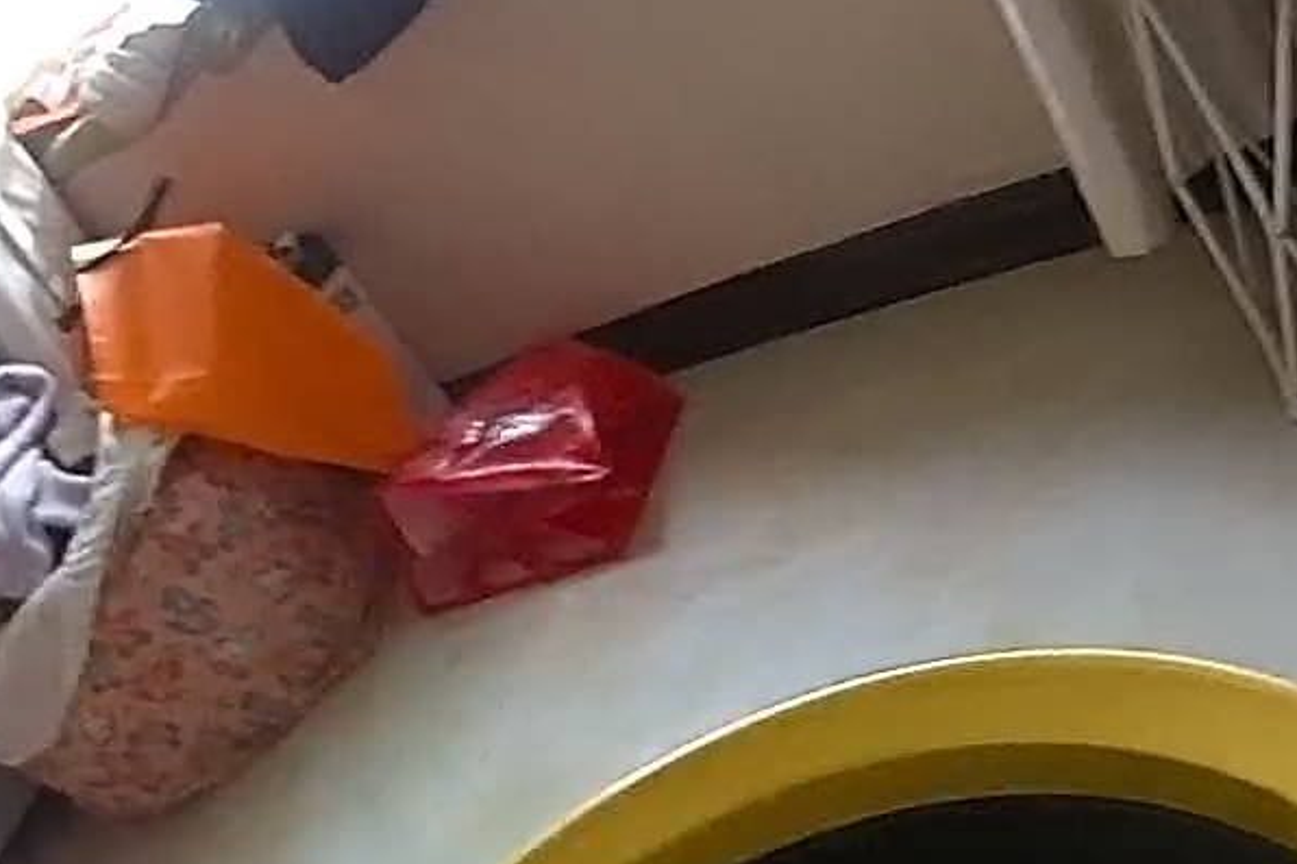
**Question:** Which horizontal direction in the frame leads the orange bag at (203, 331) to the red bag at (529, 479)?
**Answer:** Right

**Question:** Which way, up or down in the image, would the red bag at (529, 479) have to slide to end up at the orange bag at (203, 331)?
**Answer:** Up

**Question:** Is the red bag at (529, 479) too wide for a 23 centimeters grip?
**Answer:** Yes

